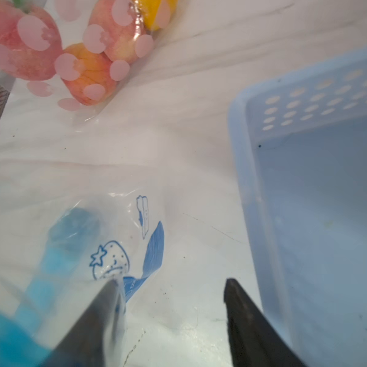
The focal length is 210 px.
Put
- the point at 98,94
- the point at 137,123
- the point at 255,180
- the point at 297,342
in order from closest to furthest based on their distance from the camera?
the point at 255,180, the point at 297,342, the point at 98,94, the point at 137,123

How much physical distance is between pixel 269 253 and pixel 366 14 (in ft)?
0.70

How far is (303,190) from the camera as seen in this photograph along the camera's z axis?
18.3 centimetres

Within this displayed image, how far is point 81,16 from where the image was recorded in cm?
16.4

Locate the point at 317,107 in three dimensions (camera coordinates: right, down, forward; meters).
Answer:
(0.093, -0.050, 0.149)

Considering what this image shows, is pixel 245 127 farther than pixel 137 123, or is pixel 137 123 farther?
pixel 137 123

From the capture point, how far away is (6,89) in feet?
1.25

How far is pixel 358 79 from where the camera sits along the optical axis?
12.5cm

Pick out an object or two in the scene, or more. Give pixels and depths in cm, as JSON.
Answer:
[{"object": "blue basket", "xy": [296, 95], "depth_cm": 13.1}]

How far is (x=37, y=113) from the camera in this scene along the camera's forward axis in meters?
0.31

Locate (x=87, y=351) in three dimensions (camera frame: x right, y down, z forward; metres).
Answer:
(-0.030, 0.048, 0.063)

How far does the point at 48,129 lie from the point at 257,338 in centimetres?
34.5

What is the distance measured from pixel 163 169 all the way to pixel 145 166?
2.4 cm

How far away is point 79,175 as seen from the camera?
0.873 feet

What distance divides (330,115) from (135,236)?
0.21 meters

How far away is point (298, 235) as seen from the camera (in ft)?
0.59

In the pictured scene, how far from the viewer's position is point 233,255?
198 mm

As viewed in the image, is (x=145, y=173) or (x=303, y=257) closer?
(x=303, y=257)
